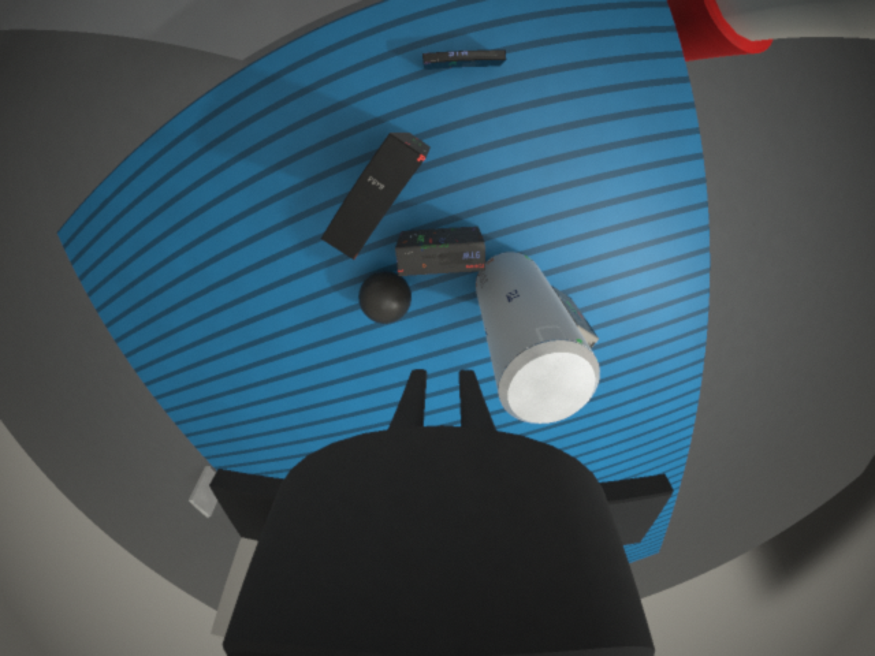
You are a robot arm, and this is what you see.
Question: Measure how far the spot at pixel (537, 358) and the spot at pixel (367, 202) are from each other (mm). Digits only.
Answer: 102

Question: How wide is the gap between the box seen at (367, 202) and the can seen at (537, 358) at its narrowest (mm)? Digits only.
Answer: 84

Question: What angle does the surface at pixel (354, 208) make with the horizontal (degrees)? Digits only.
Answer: 0

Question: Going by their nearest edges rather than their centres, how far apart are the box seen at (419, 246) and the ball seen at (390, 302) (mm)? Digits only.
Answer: 9

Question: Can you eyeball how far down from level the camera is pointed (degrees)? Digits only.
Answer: 60

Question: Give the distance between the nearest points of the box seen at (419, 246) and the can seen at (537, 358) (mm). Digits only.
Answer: 9

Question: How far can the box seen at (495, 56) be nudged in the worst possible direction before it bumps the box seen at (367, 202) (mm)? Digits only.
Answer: 47

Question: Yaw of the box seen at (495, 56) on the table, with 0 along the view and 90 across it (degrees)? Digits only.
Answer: 85

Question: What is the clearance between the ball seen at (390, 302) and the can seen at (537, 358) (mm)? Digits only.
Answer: 49

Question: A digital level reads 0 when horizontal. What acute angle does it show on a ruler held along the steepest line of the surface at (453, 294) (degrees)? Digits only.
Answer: 0

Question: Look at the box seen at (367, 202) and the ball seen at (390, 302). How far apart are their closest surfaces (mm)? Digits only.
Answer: 43

